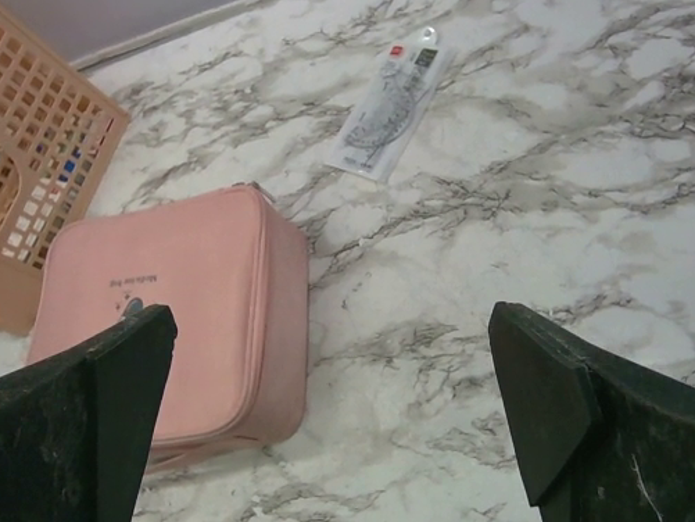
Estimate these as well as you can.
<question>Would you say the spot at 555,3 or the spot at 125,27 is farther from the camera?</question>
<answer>The spot at 125,27</answer>
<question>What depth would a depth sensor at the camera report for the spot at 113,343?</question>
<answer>Approx. 11.2 cm</answer>
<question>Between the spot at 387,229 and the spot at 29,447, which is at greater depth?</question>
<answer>The spot at 387,229</answer>
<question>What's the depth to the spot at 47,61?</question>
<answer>Approx. 63.8 cm</answer>
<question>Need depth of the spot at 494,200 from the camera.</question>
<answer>Approx. 50.6 cm</answer>
